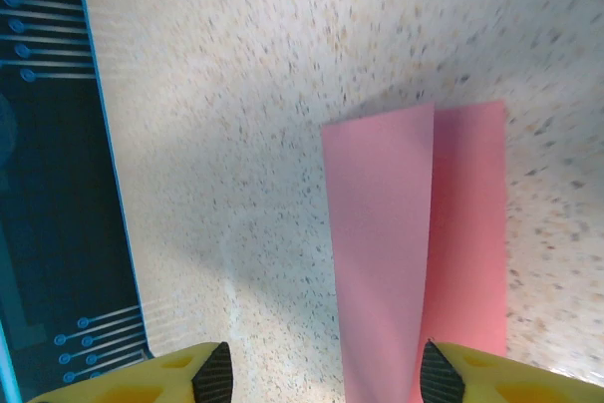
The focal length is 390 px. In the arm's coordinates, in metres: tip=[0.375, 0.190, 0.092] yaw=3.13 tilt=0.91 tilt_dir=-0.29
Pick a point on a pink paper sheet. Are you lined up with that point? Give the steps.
Pink paper sheet: at (380, 165)
Spot straight below the gripper: (500, 274)
Error right in the image ≈ -0.059 m
Error up in the image ≈ 0.036 m
Image right, in the arm's axes = (cos(yaw), sin(yaw)) = (cos(3.13), sin(3.13)) = (-1.000, 0.012)
Image up, in the arm's axes = (-sin(yaw), cos(yaw)) = (-0.012, -1.000)
Move = error right × image right + error up × image up = -0.059 × (-1.000, 0.012) + 0.036 × (-0.012, -1.000) = (0.059, -0.037) m
New position = tip + move = (0.375, 0.190) + (0.059, -0.037) = (0.434, 0.153) m
Length of the move = √(0.059² + (-0.037)²) = 0.070 m
Lined up (within 0.02 m)? 0.070 ≥ 0.02, so no
